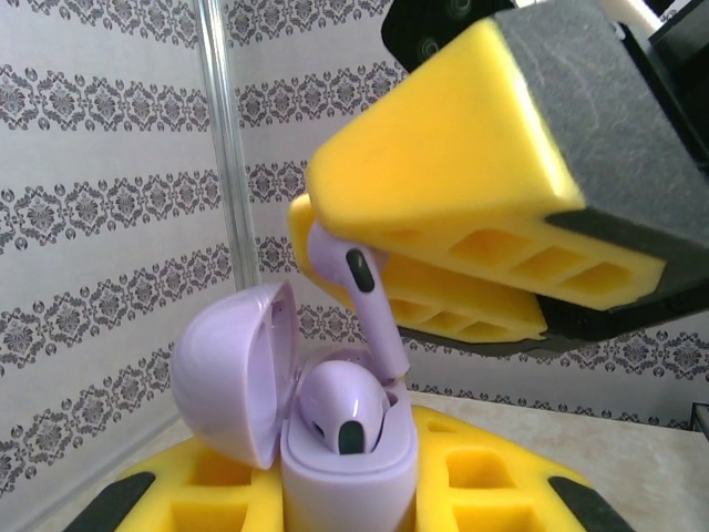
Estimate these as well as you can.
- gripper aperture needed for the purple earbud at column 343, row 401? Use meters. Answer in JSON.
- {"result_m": 0.013}
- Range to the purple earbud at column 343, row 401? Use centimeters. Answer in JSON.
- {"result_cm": 6.1}
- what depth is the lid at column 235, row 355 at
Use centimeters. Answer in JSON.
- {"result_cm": 6.1}
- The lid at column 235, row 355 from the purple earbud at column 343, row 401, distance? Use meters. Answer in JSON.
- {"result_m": 0.017}
